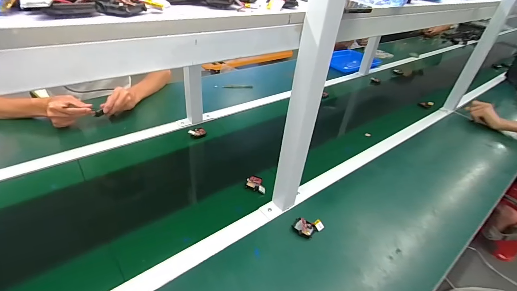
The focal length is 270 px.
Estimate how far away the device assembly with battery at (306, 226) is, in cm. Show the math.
Edges: (291, 225), (324, 228)
Physical size ~ 7.1 cm
Size in the image = sqrt((324 - 291)**2 + (228 - 225)**2) = 33 px
Depth = focal length * physical size / size in the image = 270 * 7.1 / 33 = 58.1 cm
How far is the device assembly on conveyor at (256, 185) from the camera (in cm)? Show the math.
Edges: (246, 180), (265, 188)
Physical size ~ 5.3 cm
Size in the image = sqrt((265 - 246)**2 + (188 - 180)**2) = 21 px
Depth = focal length * physical size / size in the image = 270 * 5.3 / 21 = 68.1 cm
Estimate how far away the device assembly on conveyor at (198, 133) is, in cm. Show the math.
Edges: (188, 134), (205, 130)
Physical size ~ 5.5 cm
Size in the image = sqrt((205 - 188)**2 + (134 - 130)**2) = 17 px
Depth = focal length * physical size / size in the image = 270 * 5.5 / 17 = 87.4 cm
